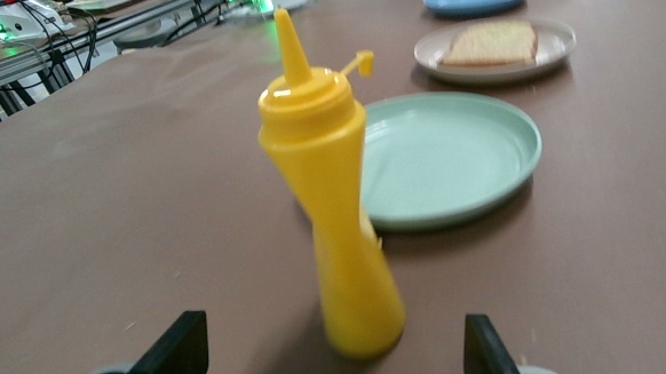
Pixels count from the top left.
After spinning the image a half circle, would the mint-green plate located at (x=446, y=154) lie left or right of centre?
left
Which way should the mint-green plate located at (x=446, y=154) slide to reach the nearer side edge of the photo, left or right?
right
